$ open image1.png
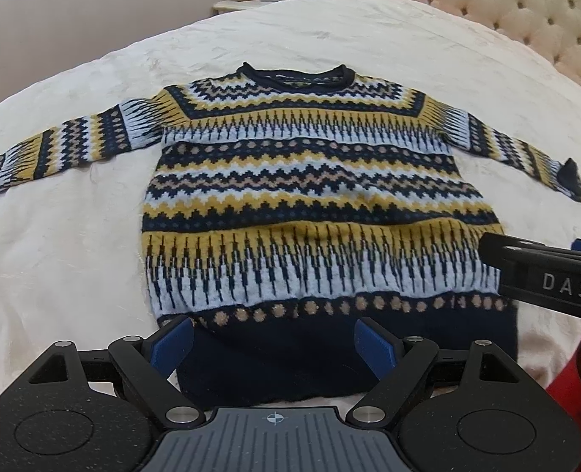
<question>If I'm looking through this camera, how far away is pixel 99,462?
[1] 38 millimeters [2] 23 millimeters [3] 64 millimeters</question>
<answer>1</answer>
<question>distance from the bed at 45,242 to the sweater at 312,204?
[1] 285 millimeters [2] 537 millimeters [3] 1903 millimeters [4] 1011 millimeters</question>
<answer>1</answer>
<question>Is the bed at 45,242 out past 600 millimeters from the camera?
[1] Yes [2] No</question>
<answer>2</answer>
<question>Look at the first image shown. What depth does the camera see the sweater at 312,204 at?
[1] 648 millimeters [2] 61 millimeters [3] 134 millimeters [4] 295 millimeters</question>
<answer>4</answer>
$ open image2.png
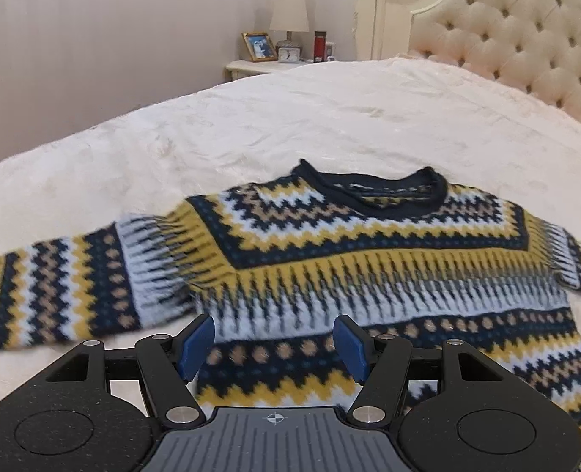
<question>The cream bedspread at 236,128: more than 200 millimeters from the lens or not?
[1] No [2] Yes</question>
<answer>2</answer>
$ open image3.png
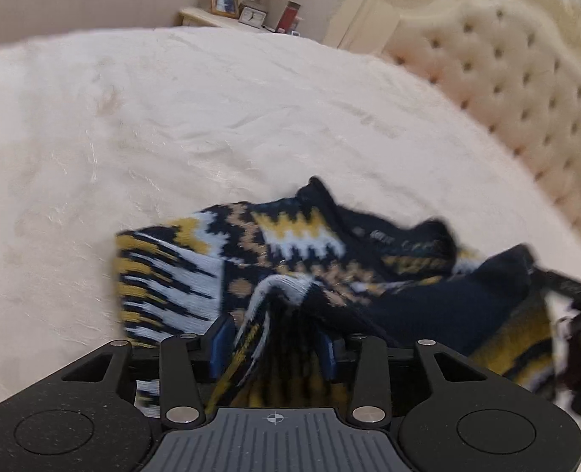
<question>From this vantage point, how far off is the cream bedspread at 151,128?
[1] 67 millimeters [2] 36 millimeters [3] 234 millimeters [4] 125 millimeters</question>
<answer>3</answer>
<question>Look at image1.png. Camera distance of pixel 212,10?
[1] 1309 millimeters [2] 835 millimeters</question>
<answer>1</answer>
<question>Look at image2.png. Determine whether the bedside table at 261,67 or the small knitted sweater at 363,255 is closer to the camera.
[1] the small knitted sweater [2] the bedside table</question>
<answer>1</answer>
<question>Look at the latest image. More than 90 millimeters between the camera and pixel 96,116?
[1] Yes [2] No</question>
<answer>1</answer>
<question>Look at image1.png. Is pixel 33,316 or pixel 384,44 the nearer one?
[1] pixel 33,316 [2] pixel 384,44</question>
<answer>1</answer>
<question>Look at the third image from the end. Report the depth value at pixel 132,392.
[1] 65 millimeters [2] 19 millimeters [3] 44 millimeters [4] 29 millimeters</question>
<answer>1</answer>
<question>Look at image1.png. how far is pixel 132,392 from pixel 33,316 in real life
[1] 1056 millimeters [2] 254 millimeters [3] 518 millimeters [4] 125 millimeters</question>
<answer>2</answer>
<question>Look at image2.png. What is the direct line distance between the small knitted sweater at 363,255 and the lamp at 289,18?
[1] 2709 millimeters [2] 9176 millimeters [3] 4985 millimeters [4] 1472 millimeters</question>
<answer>4</answer>
